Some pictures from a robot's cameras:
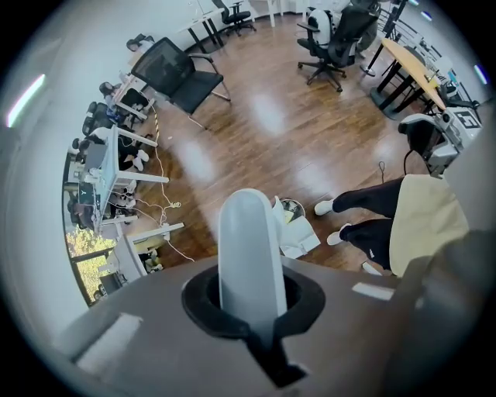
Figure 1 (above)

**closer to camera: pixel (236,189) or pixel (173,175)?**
Pixel (236,189).

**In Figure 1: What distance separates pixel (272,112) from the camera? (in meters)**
1.112 metres.

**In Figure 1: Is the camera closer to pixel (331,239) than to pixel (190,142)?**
Yes.

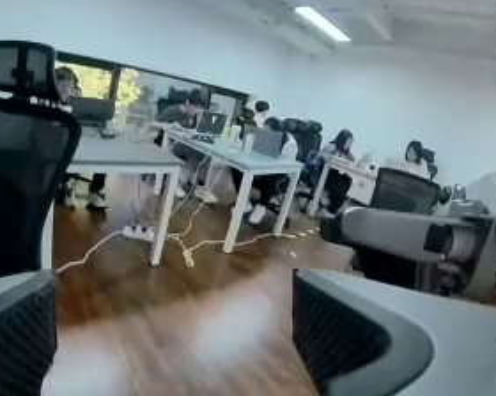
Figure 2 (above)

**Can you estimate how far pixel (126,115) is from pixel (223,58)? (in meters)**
1.804 metres.

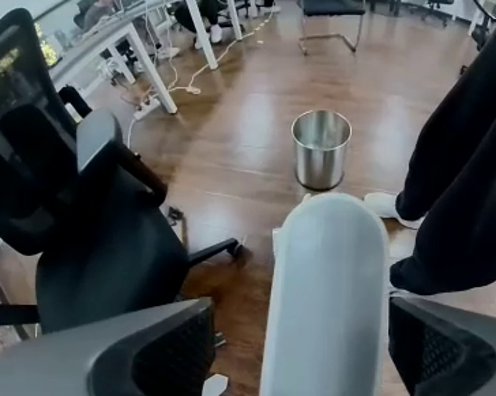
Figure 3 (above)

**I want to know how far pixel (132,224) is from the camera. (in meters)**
0.451 metres.

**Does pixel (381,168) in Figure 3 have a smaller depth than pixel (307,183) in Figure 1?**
Yes.

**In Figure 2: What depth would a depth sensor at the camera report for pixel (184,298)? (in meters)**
1.554 metres.

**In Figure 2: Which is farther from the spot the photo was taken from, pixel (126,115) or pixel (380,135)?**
Pixel (380,135).

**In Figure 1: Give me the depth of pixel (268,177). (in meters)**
1.119 metres.

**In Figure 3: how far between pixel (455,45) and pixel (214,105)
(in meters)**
2.963 metres.

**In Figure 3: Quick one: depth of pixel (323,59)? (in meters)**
1.505 metres.

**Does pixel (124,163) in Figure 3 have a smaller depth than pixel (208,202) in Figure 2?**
Yes.

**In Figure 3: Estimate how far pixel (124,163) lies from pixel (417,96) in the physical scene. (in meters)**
1.712 metres.

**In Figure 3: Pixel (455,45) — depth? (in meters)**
1.350 metres.

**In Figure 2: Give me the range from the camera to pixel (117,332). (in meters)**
1.156 metres.

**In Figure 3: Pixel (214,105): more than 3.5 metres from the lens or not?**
No.

